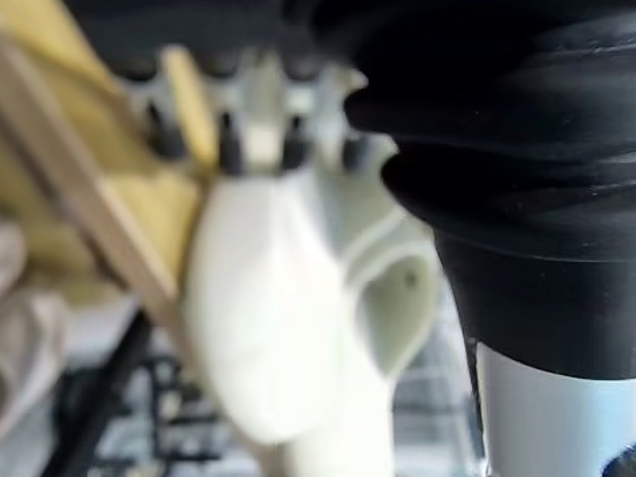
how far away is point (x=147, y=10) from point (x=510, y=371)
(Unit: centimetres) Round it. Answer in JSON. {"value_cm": 11}
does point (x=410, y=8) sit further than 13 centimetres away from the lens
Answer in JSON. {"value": false}
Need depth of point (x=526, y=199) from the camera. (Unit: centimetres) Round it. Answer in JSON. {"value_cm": 7}
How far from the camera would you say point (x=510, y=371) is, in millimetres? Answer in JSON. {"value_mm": 108}
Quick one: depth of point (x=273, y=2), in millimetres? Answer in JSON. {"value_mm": 73}
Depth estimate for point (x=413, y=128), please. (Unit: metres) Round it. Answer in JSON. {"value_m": 0.07}
